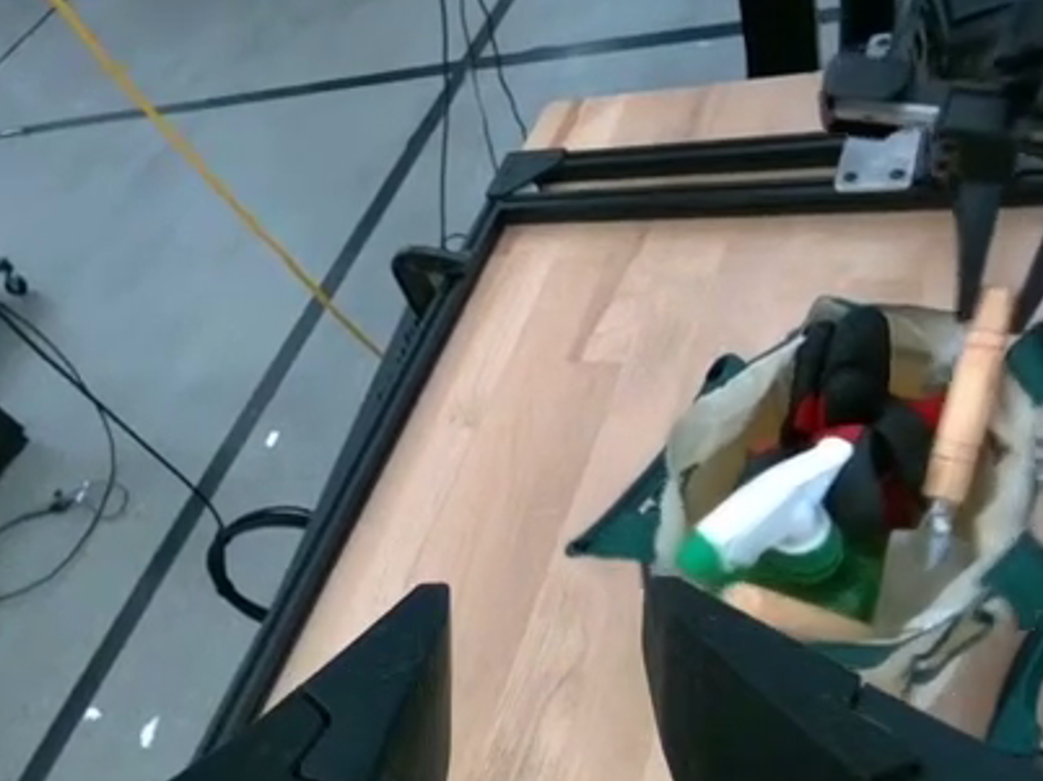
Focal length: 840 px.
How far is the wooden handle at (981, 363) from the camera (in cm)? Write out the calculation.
Actual size ~ 8.9 cm
Endpoints: (941, 498), (1004, 289)
Size in pixels = sqrt((1004 - 941)**2 + (498 - 289)**2) = 218 px
Distance from the camera = focal length * actual size / size in pixels = 840 * 8.9 / 218 = 34.3 cm
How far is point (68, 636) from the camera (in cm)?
186.8
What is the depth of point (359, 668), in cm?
7.9
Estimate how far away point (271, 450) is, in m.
1.991
